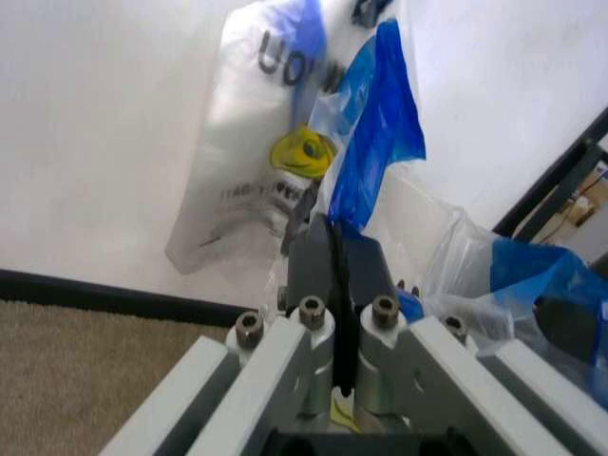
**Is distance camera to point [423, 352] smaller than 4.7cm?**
no

